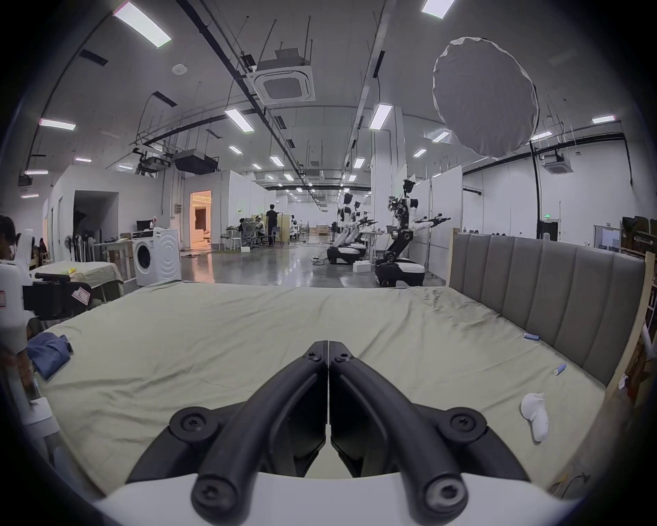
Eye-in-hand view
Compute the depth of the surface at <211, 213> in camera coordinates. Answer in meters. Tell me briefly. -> The surface at <211, 213> is at a depth of 6.672 m.
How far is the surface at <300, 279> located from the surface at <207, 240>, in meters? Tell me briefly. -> A string stretched from the surface at <300, 279> to the surface at <207, 240> would measure 6.273 m.
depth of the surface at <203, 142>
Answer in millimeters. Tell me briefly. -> The estimated depth of the surface at <203, 142> from the camera is 5927 mm.
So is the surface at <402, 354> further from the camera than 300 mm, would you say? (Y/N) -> Y
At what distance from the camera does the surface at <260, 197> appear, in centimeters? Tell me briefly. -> From the lens, the surface at <260, 197> is about 783.2 cm away.
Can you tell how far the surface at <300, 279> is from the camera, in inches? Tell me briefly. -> The surface at <300, 279> appears at a camera distance of 123.7 in.
